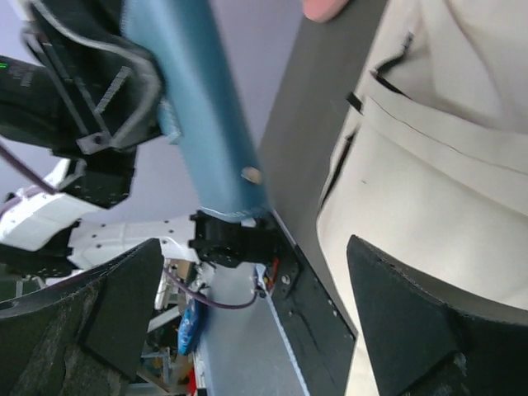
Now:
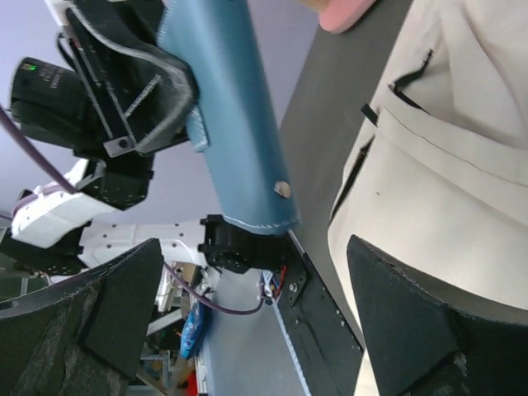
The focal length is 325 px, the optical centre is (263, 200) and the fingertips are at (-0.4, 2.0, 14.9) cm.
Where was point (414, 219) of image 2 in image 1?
[400, 206]
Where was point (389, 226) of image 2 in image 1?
[376, 214]
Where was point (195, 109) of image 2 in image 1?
[164, 99]
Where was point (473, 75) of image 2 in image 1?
[453, 57]
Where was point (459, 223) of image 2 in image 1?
[444, 208]
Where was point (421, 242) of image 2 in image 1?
[408, 229]
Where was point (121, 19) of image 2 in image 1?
[88, 11]
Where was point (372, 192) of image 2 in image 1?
[358, 181]
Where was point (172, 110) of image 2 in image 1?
[141, 101]
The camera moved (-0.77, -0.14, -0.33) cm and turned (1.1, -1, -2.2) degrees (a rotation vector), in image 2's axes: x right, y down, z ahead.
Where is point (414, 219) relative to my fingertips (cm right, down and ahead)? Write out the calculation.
Same point in image 1: (400, 206)
Lens distortion: small
Corrected for the turn = (400, 206) rotated by (-1.1, 1, 2.2) degrees = (406, 218)
Disparity in x = 406 − 414 = -8 px, too small to triangulate
Estimated depth ≈ 25.1 cm
Right of the camera ≈ 11.8 cm
Down from the camera ≈ 1.4 cm
Offset = (right, down, depth) − fingertips = (11.8, 1.4, 25.1) − (-0.4, 2.0, 14.9) = (12.2, -0.6, 10.2) cm
Would the fingertips close on that exact spot? no
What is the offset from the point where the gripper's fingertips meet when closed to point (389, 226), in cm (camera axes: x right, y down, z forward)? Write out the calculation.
Same point in image 1: (376, 214)
Lens distortion: small
Corrected for the turn = (376, 214) rotated by (-1.1, 1, 2.2) degrees = (382, 225)
Disparity in x = 382 − 389 = -7 px, too small to triangulate
Estimated depth ≈ 27.6 cm
Right of the camera = (x − centre x) × depth ÷ focal length = (389 − 263) × 27.6 ÷ 325 = 10.7 cm
Down from the camera = (y − centre y) × depth ÷ focal length = (226 − 200) × 27.6 ÷ 325 = 2.2 cm
Offset = (right, down, depth) − fingertips = (10.7, 2.2, 27.6) − (-0.4, 2.0, 14.9) = (11.1, 0.2, 12.7) cm
Would the fingertips close on that exact spot? no
